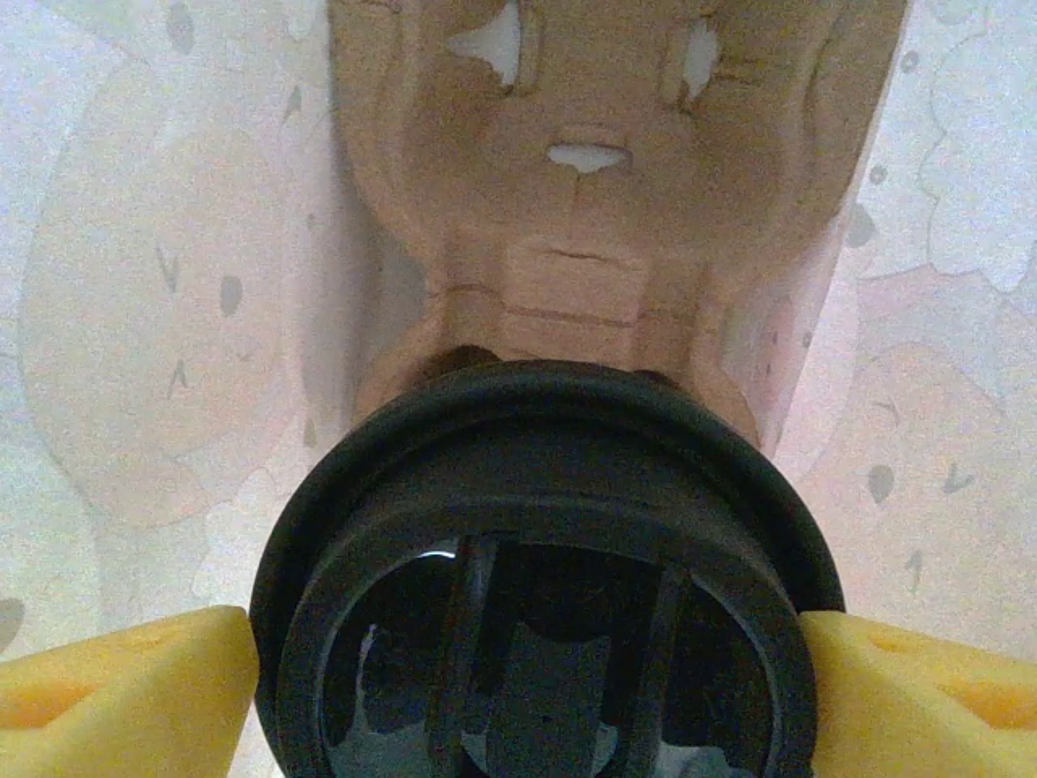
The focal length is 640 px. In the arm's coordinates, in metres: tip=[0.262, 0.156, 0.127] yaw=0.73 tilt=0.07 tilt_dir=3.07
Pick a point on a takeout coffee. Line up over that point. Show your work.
Takeout coffee: pixel (535, 470)
Going straight down, the gripper lands at: (522, 640)
Gap right in the image ≈ 0.001 m
Gap up in the image ≈ 0.027 m
Image right, in the arm's axes = (cos(yaw), sin(yaw)) = (cos(0.73), sin(0.73)) = (0.745, 0.667)
Image up, in the arm's axes = (-sin(yaw), cos(yaw)) = (-0.667, 0.745)
Move = gap right × image right + gap up × image up = 0.001 × (0.745, 0.667) + 0.027 × (-0.667, 0.745) = (-0.017, 0.021) m
New position = tip + move = (0.262, 0.156) + (-0.017, 0.021) = (0.245, 0.177) m
Length of the move = √((-0.017)² + 0.021²) = 0.027 m
Lined up already (within 0.02 m)? 0.027 ≥ 0.02, so no
